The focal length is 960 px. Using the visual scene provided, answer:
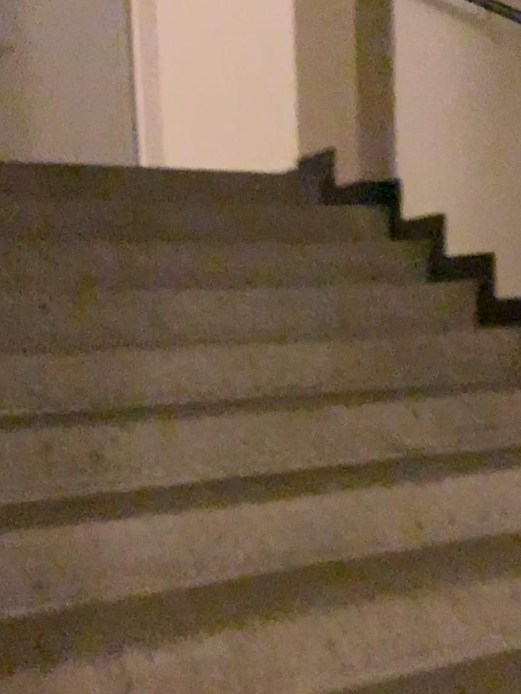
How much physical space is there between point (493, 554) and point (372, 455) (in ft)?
1.35

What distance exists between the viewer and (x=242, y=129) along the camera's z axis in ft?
16.1

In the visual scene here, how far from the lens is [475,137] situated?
132 inches

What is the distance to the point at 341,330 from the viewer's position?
2971 millimetres

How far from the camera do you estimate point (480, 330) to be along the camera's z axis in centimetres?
303

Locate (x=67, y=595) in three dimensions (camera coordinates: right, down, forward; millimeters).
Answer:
(-361, 465, 1794)

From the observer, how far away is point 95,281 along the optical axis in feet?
9.72

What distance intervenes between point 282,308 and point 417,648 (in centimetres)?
145

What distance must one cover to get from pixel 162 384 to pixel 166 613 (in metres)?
0.86

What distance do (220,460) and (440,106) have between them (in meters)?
1.90

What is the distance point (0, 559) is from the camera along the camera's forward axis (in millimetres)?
1854

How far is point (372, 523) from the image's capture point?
6.83 ft

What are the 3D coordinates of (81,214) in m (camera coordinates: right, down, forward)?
(-0.61, -0.45, 3.35)

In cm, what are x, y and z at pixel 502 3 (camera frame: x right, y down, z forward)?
(80, -113, 320)

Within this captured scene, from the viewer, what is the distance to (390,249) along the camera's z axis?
362cm

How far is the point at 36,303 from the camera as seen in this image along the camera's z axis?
9.12 ft
